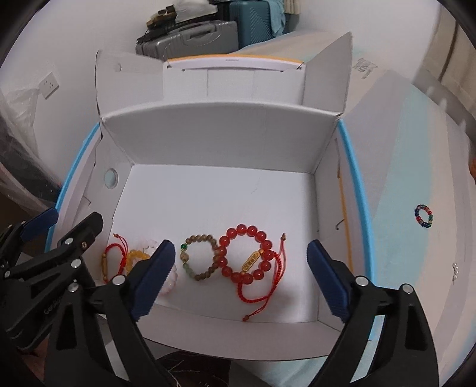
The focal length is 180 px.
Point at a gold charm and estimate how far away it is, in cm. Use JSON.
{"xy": [255, 255], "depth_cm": 22.0}
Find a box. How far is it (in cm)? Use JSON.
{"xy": [210, 144], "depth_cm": 24.9}
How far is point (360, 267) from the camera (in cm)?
11.8
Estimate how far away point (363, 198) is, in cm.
13.2
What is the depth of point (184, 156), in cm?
27.4
